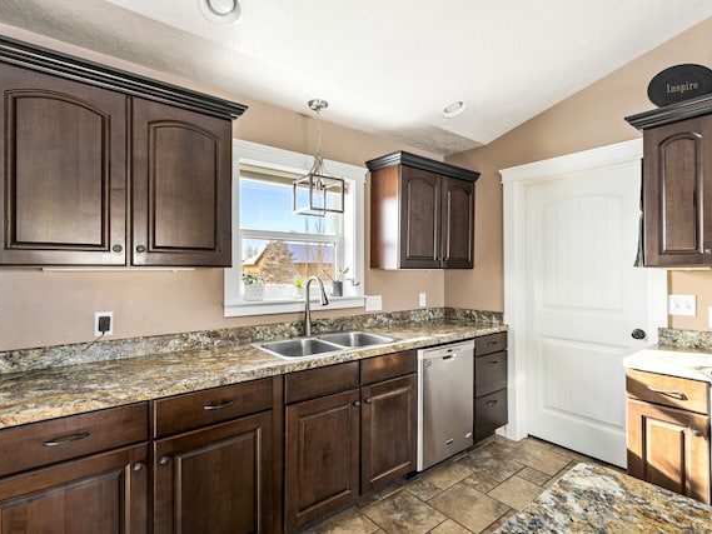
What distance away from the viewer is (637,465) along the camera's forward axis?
2047 millimetres

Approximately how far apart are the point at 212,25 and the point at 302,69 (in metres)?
0.52

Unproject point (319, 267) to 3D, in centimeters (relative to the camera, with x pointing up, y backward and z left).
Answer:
(0, -294, 27)

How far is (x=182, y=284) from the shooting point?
220 cm

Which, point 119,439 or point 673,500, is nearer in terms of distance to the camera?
point 673,500

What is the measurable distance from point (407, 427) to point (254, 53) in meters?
2.29

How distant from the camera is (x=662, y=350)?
7.61ft

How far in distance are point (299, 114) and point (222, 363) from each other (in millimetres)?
1741

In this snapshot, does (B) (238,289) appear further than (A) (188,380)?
Yes

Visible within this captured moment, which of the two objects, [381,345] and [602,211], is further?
[602,211]

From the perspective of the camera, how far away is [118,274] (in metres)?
2.00

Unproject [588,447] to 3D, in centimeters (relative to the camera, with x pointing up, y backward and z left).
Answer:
(-132, -293, -170)

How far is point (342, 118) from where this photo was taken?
9.33 ft

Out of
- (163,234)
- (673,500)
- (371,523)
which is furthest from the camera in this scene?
(371,523)

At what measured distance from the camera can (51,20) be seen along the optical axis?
1732mm

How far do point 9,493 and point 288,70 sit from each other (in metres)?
2.15

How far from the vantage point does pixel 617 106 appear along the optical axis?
2.72 metres

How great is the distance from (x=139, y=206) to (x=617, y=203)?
296cm

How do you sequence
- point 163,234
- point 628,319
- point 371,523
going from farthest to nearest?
point 628,319, point 371,523, point 163,234

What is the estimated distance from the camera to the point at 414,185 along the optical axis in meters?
2.95

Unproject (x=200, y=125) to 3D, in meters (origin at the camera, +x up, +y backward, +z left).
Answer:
(0.68, -1.92, 0.75)

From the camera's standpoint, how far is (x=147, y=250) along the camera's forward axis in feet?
5.81

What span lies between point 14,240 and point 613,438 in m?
3.59
